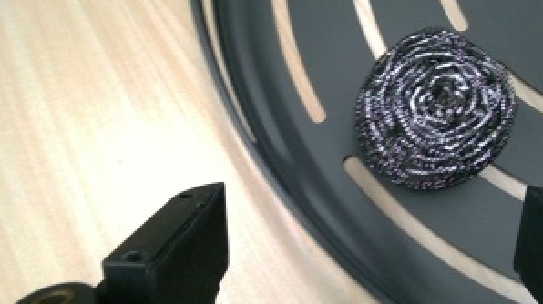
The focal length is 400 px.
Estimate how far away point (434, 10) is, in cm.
19.0
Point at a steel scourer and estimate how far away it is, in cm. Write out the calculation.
Location: (438, 108)
Edges: (390, 179), (478, 47)
Span in the image = √((478 − 390)² + (179 − 47)²) = 159 px
Real span ≈ 5.9 cm
Depth = focal length × real span / span in the image = 400 × 5.9 / 159 = 14.8 cm
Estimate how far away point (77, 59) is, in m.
0.202
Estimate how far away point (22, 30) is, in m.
0.208
